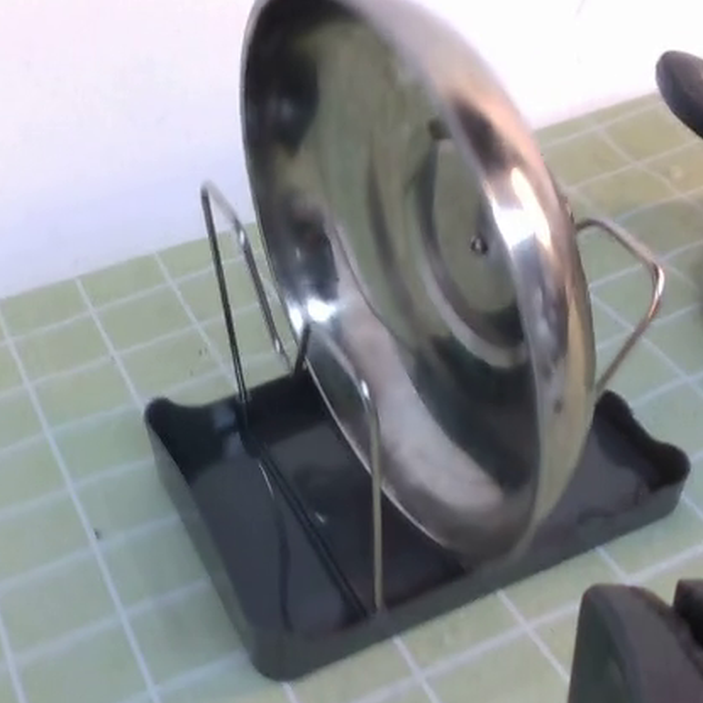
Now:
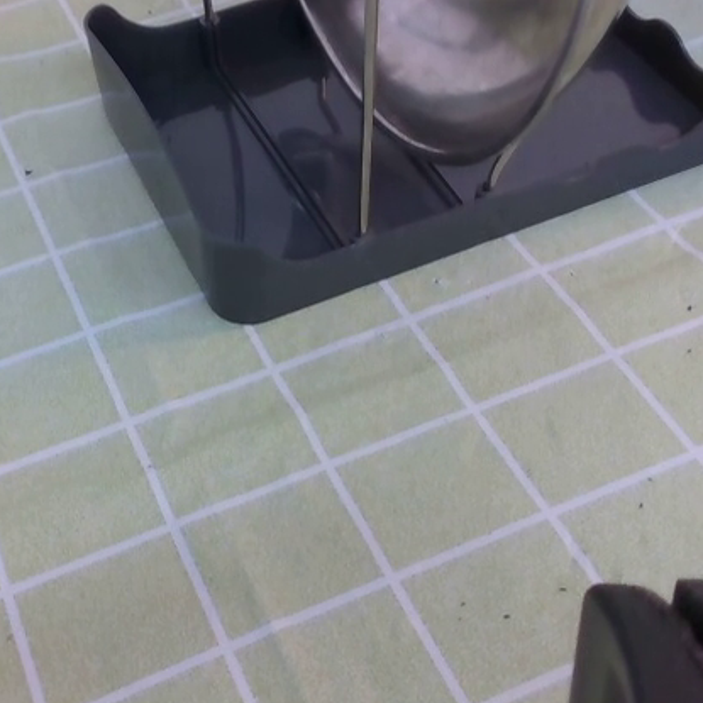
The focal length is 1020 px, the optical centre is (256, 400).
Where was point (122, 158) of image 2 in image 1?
[175, 518]
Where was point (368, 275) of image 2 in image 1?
[384, 633]
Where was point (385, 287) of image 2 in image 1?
[398, 643]
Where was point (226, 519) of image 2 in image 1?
out of view
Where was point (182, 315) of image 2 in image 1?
[229, 673]
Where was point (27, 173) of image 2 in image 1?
[97, 535]
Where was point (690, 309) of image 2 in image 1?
hidden
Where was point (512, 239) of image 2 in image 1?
[502, 595]
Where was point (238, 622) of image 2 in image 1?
out of view
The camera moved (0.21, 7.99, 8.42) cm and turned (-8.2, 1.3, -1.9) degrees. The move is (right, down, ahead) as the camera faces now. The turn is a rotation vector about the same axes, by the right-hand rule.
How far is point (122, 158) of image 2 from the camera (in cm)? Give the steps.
In image 1: (175, 518)
Lens distortion: small
Corrected for the turn = (175, 518) rotated by (8.2, -1.3, 1.9) degrees = (151, 368)
Parallax in y = 368 − 158 = 210 px
Pixels from centre = 368 − 400 = -32 px
Depth = (focal length × move down − pixels from centre × move ahead) ÷ parallax = (1020 × 7.99 − (-32) × 8.42) ÷ 210 = (8149.8 − (-269.44)) ÷ 210 = 8419.24 ÷ 210 = 40.1 cm
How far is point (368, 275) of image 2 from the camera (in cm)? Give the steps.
In image 1: (384, 633)
Lens distortion: small
Corrected for the turn = (384, 633) rotated by (8.2, -1.3, 1.9) degrees = (353, 487)
Parallax in y = 487 − 275 = 212 px
Pixels from centre = 487 − 400 = 87 px
Depth = (focal length × move down − pixels from centre × move ahead) ÷ parallax = (1020 × 7.99 − 87 × 8.42) ÷ 212 = (8149.8 − 732.54) ÷ 212 = 7417.26 ÷ 212 = 35.0 cm
